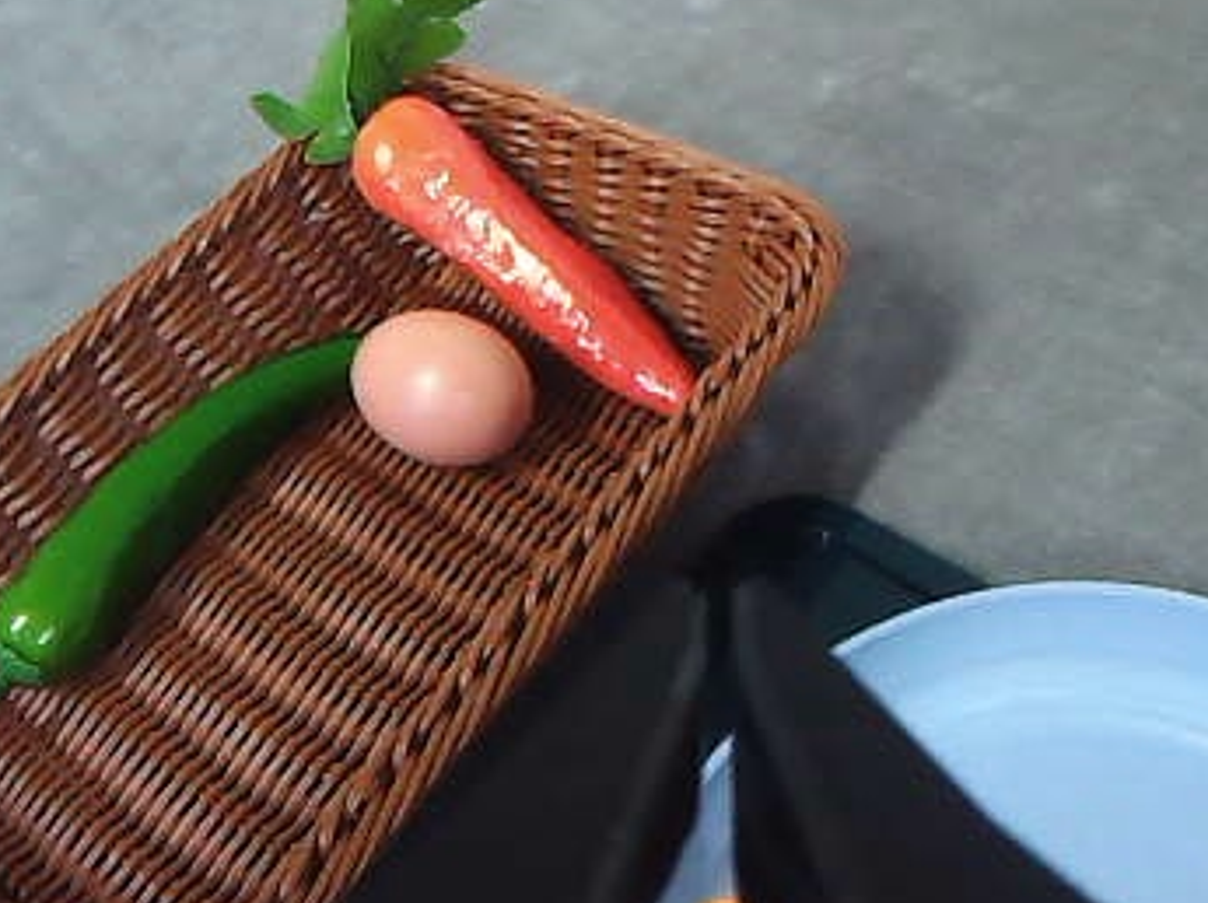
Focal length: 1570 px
Query: Please report the distance between the lens and the long green pepper seen at (152, 509). Use meters.
Result: 0.440 metres
Query: Distance of the red carrot seen at (516, 250) from the lens? Use meters.
Result: 0.466 metres
Query: Looking at the small pinkish egg seen at (442, 390), how wide is it? Use meters.
Result: 0.053 metres
Query: For the log: distance between the red carrot seen at (516, 250) and the small pinkish egg seen at (442, 390)? Use meters.
Result: 0.051 metres
